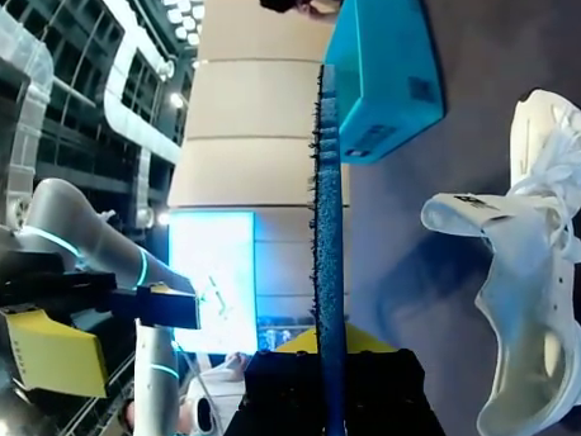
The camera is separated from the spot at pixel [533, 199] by 11 centimetres.
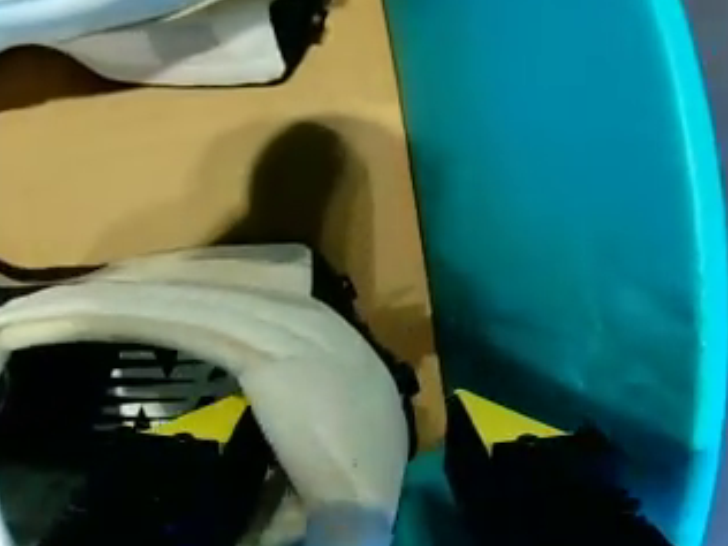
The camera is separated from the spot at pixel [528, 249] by 12 centimetres.
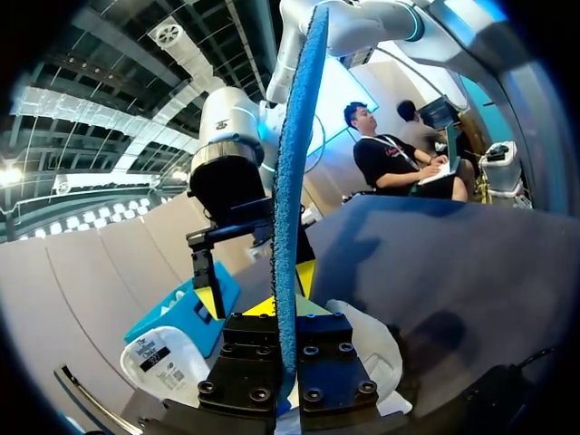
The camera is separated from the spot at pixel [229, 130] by 22 centimetres.
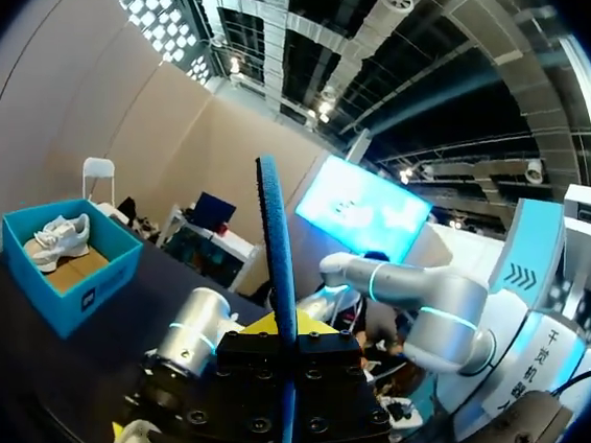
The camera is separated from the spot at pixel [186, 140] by 219 centimetres.
